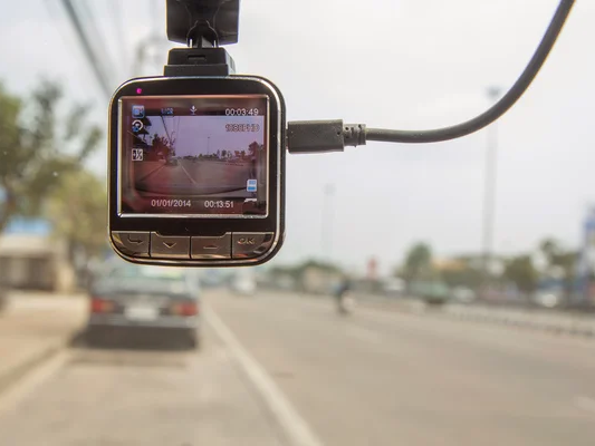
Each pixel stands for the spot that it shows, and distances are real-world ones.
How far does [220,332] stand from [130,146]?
779 inches

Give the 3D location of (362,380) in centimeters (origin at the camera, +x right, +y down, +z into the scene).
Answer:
(103, 250, 1266)

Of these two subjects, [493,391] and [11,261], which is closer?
[493,391]

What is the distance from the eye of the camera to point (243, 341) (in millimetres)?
19358

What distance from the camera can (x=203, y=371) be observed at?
1265 cm

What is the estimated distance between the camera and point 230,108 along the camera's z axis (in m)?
2.04

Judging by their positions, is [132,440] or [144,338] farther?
[144,338]

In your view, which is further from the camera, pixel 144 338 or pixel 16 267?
pixel 16 267

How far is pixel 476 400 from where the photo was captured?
1097 cm

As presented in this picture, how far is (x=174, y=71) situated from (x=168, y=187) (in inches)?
11.8

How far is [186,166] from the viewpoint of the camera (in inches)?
80.2

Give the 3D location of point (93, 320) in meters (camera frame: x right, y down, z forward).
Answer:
(-3.50, 1.67, 13.69)

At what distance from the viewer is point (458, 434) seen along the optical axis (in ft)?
27.5

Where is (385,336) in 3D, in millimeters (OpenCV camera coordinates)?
(2562, 3292, 23221)

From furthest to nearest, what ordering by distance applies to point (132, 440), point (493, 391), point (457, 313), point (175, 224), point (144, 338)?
point (457, 313), point (144, 338), point (493, 391), point (132, 440), point (175, 224)

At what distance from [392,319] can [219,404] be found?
26.2m

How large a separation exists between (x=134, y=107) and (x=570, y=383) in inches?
510

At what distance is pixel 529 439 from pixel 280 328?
57.1ft

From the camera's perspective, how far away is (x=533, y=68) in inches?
74.5

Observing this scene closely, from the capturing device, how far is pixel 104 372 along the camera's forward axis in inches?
474

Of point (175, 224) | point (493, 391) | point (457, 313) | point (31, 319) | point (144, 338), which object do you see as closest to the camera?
point (175, 224)

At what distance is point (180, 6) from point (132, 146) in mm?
403

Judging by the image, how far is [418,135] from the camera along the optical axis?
197 cm
